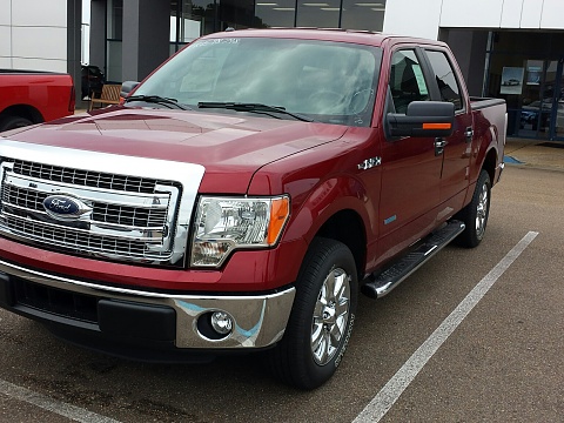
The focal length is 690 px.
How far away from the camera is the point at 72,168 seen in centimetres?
312

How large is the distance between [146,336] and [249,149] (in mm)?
1013

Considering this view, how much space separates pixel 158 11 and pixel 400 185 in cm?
1654

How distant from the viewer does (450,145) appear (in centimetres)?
535

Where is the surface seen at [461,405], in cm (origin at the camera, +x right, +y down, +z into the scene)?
(92, 100, 361)

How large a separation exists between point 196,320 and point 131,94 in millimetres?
2307

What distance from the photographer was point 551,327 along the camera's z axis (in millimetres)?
4873

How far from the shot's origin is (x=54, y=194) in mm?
3174

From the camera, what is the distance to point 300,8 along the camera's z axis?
2071 centimetres

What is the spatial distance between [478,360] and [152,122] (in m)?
2.39

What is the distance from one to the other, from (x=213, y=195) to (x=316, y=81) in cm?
166

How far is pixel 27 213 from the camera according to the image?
3279 mm

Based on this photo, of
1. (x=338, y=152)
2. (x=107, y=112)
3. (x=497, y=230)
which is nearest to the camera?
(x=338, y=152)

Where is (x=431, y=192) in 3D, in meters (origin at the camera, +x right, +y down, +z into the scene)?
(1.08, -0.14, 5.06)

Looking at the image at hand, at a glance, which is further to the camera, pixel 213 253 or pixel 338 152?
pixel 338 152

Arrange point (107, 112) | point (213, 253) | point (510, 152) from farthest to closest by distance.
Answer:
point (510, 152), point (107, 112), point (213, 253)

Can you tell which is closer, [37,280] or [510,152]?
[37,280]

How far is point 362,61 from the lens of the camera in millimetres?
4500

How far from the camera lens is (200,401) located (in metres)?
3.49

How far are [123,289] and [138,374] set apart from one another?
0.93 m

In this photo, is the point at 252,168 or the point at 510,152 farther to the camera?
the point at 510,152

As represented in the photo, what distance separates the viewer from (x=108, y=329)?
119 inches

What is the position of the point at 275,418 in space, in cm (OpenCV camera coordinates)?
(-3, 100, 335)
